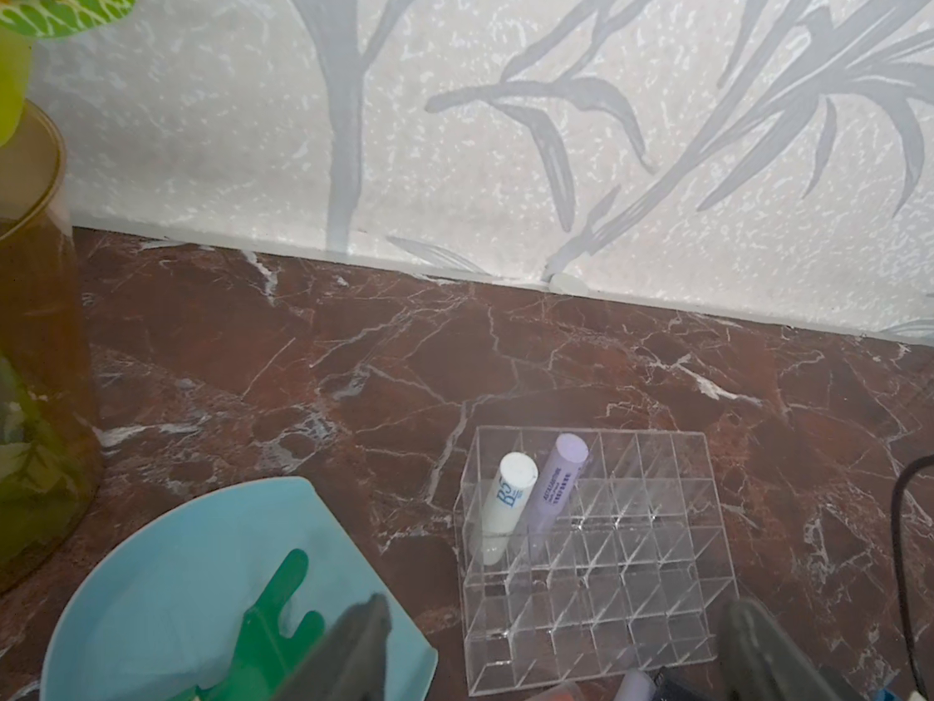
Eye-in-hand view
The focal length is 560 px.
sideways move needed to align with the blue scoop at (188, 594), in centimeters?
left 17.0 centimeters
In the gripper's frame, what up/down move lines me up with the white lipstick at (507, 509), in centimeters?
down 11.3 centimeters
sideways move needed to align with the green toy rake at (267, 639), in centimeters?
left 12.8 centimeters
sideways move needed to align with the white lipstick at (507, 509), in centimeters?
left 2.1 centimeters
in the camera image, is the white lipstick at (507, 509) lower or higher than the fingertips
higher
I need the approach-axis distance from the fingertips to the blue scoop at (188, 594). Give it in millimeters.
117 millimeters
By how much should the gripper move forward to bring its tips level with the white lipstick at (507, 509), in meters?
0.139 meters
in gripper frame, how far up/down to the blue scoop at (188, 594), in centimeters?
down 14.1 centimeters
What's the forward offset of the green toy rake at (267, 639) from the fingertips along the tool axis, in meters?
0.101 meters
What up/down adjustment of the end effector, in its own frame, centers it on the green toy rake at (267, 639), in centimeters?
down 14.8 centimeters
